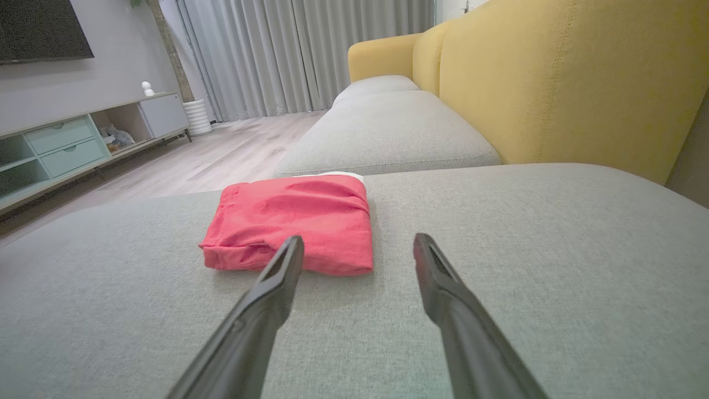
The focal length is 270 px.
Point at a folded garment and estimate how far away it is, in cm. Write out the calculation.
Location: (293, 221)
Edge pixels: (210, 223), (370, 223)
Size in the image = 370 - 210 = 160 px
True size ~ 16.2 cm
Depth = focal length * true size / size in the image = 270 * 16.2 / 160 = 27.3 cm
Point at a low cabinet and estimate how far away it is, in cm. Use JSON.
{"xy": [67, 144], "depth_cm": 168.6}
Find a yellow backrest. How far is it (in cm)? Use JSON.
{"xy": [554, 77], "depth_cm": 47.8}
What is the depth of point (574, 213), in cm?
28.9
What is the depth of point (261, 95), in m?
3.530
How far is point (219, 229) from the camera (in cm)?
27.3
